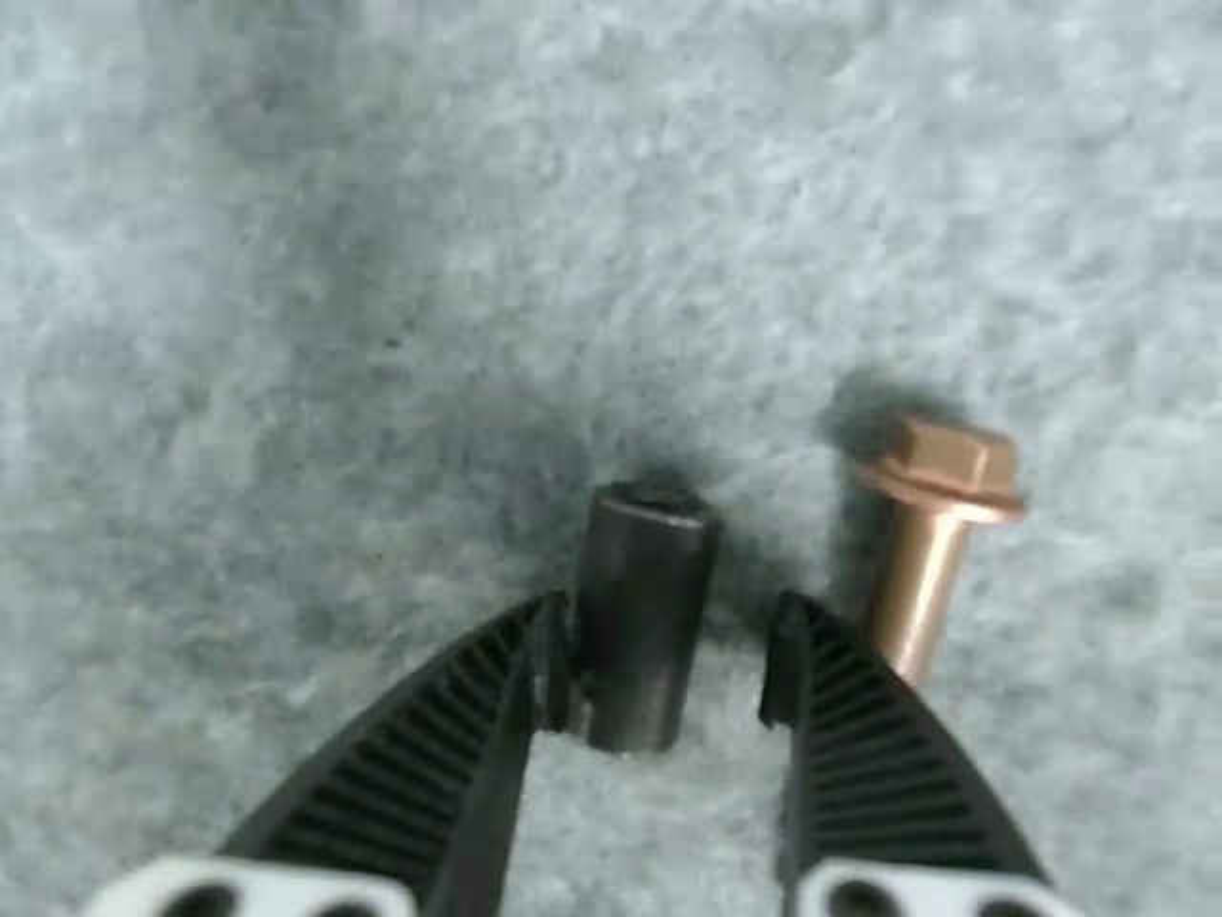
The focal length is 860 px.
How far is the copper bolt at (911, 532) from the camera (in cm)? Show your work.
Real size ≈ 2.8 cm
Opposite edges: (866, 607), (975, 429)
Apparent size = √((975 − 866)² + (607 − 429)²) = 209 px
Distance from the camera = focal length × real size ÷ apparent size = 860 × 2.8 ÷ 209 = 11.5 cm
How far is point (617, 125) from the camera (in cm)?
12.2
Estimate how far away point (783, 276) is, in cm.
11.9
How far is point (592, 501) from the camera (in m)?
0.113
